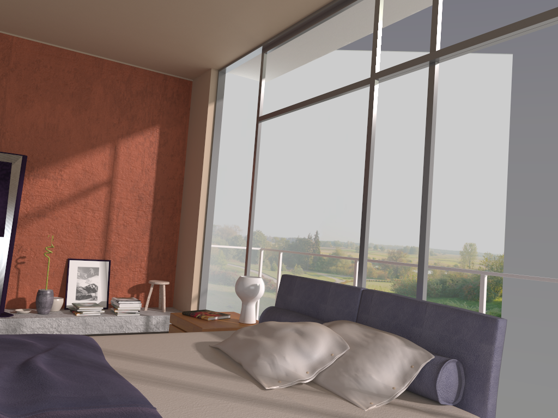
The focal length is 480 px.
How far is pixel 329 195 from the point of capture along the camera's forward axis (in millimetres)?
22336

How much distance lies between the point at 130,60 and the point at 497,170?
1957 cm

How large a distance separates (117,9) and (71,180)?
2.01 m

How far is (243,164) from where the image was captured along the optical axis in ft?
75.4

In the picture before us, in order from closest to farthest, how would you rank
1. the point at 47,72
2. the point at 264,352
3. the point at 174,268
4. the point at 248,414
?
the point at 248,414
the point at 264,352
the point at 47,72
the point at 174,268

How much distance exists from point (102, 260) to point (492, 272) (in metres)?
4.14

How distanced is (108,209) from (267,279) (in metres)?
17.2

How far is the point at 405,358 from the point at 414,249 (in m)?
20.4

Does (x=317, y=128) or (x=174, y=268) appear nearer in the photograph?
(x=174, y=268)

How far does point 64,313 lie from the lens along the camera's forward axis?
501cm

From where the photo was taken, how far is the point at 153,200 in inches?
232

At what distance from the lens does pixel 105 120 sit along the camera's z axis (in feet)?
18.4

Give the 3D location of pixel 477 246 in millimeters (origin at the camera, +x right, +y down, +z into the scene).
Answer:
(8781, 1650, 21363)

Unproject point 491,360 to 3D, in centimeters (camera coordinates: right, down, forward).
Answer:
(87, 62, 198)

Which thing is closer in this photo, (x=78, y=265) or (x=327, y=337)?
(x=327, y=337)

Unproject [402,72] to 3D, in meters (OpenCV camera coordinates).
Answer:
(0.82, -0.91, 3.22)

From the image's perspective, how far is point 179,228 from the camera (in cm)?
606

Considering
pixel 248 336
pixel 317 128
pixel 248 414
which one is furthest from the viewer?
pixel 317 128

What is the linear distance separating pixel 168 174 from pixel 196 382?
4.26m

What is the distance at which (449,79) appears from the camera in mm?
22062

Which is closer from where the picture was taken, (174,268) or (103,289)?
(103,289)

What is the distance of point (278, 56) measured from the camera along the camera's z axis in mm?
5197

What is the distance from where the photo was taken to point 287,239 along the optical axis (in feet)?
73.6
